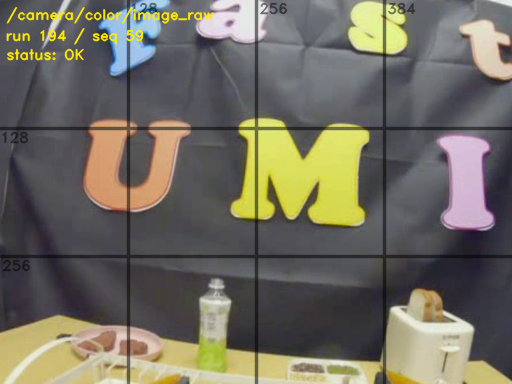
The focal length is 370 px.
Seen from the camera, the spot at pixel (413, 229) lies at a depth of 88.1 cm.
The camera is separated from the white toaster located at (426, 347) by 52.0 cm.
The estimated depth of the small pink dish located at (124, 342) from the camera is 75.1 cm.
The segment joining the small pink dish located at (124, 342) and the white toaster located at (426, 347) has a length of 63.9 cm.
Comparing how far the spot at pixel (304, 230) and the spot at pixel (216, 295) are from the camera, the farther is the spot at pixel (304, 230).
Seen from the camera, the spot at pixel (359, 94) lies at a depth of 97.0 cm.
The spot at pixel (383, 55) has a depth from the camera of 99.3 cm.
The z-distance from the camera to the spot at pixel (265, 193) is 95.7 cm.
